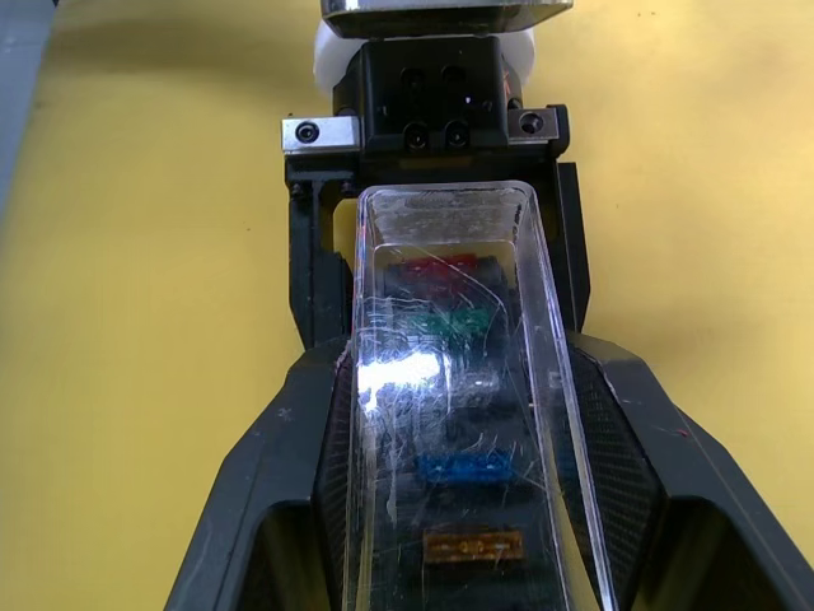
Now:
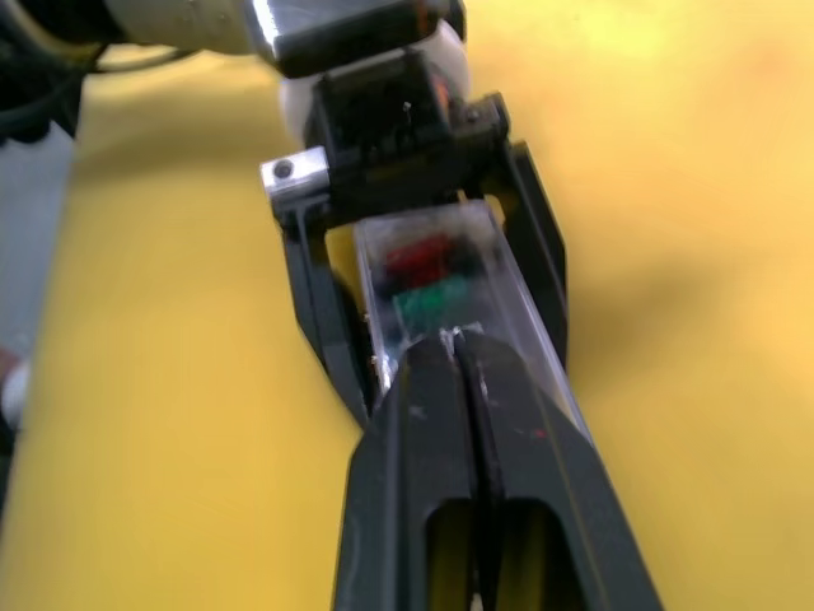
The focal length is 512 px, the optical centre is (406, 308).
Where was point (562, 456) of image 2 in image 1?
on the gripper
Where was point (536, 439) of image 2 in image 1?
on the gripper
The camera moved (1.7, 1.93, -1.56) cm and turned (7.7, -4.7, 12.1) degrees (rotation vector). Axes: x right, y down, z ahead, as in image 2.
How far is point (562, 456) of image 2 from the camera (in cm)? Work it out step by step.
Match in image 1: it moves with the camera, so can't triangulate
Estimated depth ~ 6.2 cm
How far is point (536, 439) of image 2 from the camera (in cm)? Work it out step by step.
Match in image 1: it moves with the camera, so can't triangulate
Estimated depth ~ 6.3 cm
